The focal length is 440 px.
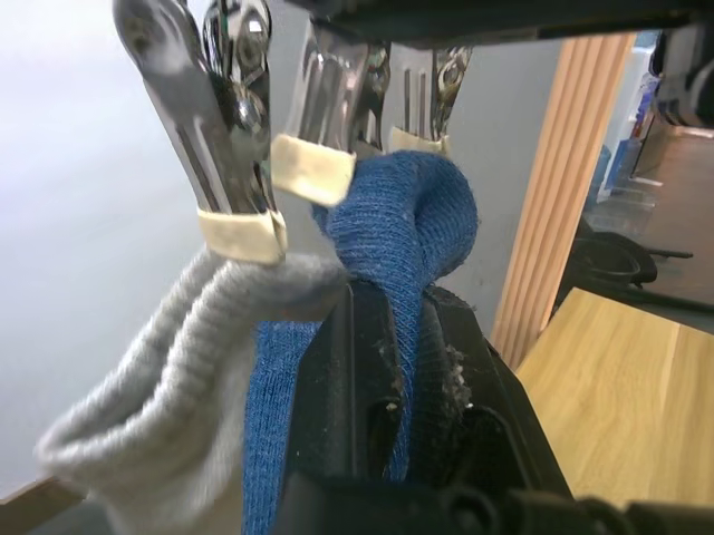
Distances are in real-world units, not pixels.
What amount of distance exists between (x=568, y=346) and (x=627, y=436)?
9.7 centimetres

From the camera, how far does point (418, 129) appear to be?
0.155 metres

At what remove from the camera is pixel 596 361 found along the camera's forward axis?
14.44 inches

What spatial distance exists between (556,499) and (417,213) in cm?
6.2

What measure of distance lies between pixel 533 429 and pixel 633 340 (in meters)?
0.404

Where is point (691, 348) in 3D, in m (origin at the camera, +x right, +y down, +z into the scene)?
(0.303, 0.071, 0.389)

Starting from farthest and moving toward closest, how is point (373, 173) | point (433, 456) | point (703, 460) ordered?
point (703, 460)
point (373, 173)
point (433, 456)

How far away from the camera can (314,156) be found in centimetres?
10.3

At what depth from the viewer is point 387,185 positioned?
93 mm

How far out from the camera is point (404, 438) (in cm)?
7.2

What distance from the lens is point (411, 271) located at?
84 millimetres

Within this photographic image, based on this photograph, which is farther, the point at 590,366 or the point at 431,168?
the point at 590,366

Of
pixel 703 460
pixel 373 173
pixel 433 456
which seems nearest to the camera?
pixel 433 456

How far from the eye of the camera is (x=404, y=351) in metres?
0.078

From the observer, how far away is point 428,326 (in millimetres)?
78

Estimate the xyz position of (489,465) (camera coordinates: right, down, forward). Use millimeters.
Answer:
(19, 27, 61)

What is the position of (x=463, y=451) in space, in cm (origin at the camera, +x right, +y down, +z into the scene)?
(1.6, 2.7, 6.4)

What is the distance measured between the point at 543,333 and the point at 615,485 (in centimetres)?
15.1

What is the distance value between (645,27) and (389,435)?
9.3 cm

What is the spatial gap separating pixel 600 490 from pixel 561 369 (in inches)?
4.24

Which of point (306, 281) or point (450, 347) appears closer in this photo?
point (450, 347)

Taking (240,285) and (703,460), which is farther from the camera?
(703,460)

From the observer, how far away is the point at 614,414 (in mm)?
318
